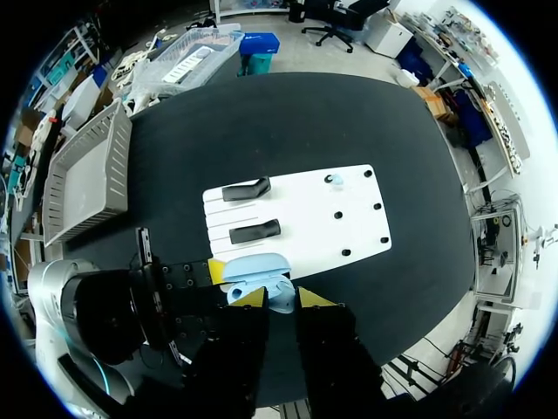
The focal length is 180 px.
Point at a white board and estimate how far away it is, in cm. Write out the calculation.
Position in the image: (305, 202)
Edges: (288, 175), (306, 275)
Apparent size = sqrt((306 - 288)**2 + (275 - 175)**2) = 102 px
Real size ~ 15.7 cm
Distance from the camera = focal length * real size / apparent size = 180 * 15.7 / 102 = 27.7 cm
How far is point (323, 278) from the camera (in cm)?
27.6
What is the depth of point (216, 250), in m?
0.257
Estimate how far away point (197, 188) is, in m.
0.275
